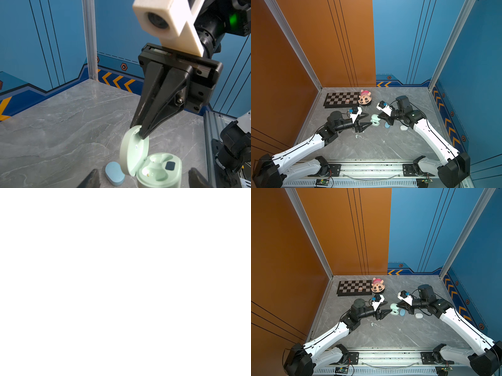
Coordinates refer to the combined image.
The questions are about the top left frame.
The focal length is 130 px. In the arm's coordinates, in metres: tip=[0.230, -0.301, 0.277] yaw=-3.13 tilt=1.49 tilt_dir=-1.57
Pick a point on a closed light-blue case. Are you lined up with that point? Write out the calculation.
Closed light-blue case: at (114, 175)
Where the gripper would land if lowered vertically: (140, 185)
Error right in the picture ≈ -0.039 m
Error up in the picture ≈ 0.137 m
Picture right, in the arm's axes = (cos(yaw), sin(yaw)) = (cos(-3.13), sin(-3.13)) = (-1.000, -0.012)
Picture up, in the arm's axes = (-sin(yaw), cos(yaw)) = (0.012, -1.000)
Move = error right × picture right + error up × picture up = -0.039 × (-1.000, -0.012) + 0.137 × (0.012, -1.000) = (0.041, -0.137) m
Goal = tip + move = (0.230, -0.301) + (0.041, -0.137) = (0.271, -0.438) m
Distance to move = √(0.041² + (-0.137)²) = 0.143 m
Lined up (within 0.02 m)? 0.143 ≥ 0.02, so no
